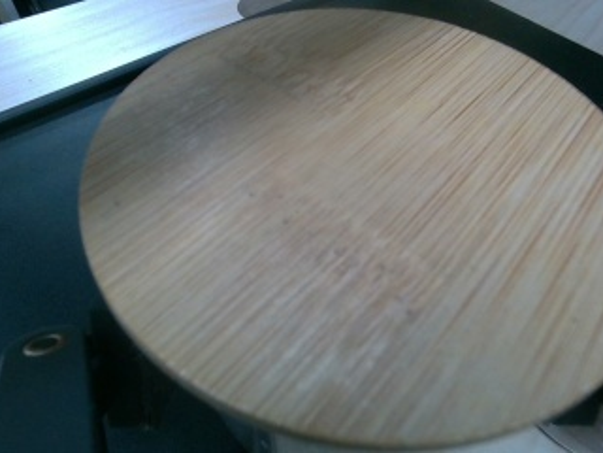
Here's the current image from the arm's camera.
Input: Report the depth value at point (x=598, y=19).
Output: Maybe 0.336 m.
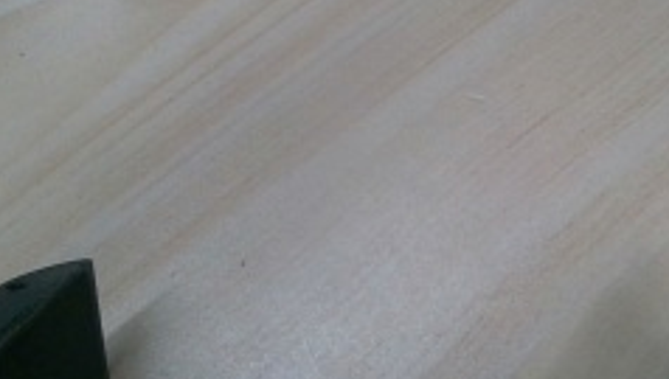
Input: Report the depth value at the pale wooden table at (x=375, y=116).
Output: Maybe 0.125 m.
